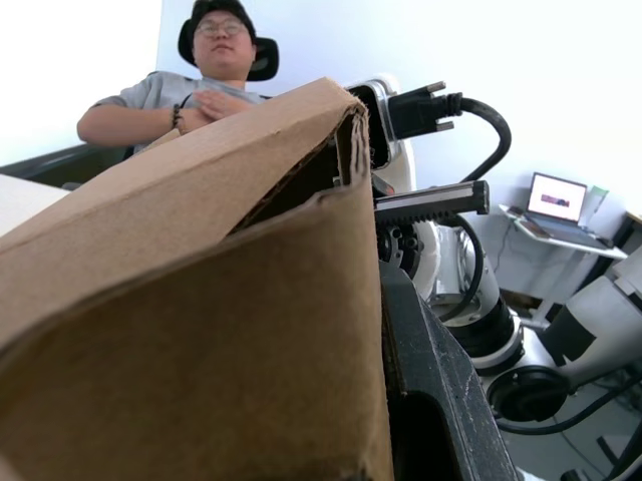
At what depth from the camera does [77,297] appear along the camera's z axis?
0.056 meters

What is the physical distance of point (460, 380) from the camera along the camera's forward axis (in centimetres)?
6.4

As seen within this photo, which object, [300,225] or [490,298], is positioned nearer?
[300,225]

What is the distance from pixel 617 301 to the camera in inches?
11.84

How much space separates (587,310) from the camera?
31.8 cm

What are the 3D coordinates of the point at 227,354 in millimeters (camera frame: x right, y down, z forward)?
(-12, 15, 51)

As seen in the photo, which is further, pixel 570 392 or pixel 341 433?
pixel 570 392

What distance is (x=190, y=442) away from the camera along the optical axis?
5.0cm

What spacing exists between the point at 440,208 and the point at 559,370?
262mm

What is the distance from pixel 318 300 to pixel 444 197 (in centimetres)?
11.1

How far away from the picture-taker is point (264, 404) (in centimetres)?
5.1

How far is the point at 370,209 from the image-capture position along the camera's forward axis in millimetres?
62

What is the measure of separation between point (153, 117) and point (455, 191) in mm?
957

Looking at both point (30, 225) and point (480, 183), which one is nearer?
point (30, 225)

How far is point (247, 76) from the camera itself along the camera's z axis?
1.068 metres

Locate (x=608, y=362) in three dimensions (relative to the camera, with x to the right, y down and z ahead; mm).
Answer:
(228, 97, 309)

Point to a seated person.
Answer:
(197,86)

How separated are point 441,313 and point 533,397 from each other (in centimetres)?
12.7
